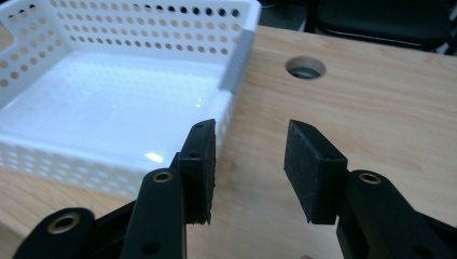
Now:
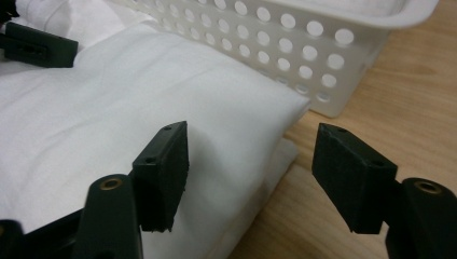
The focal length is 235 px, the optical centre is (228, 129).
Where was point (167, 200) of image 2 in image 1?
on the gripper
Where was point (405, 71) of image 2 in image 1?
[266, 187]
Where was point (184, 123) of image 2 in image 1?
on the gripper
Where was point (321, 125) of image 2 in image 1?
on the gripper
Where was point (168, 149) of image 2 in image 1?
on the gripper
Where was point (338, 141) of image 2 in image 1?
on the gripper
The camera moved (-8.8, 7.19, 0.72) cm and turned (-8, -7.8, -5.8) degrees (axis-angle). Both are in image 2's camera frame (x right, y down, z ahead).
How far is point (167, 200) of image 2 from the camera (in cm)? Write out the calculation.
Match in image 1: it moves with the camera, so can't triangulate
Depth by eye ~ 7.5 cm
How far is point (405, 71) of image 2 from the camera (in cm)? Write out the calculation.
Match in image 1: (266, 187)
Lens distortion: small
Without the rotation = (266, 187) rotated by (8, 7.8, 5.8) degrees = (294, 159)
Disparity in x = 294 - 405 = -111 px
Pixels from centre = 294 - 228 = 66 px
Depth = (focal length * move right - pixels from centre * move ahead) / disparity = (235 * (-8.8) - 66 * 0.72) / (-111) = (-2068 - 47.52) / (-111) = -2115.52 / (-111) = 19.1 cm
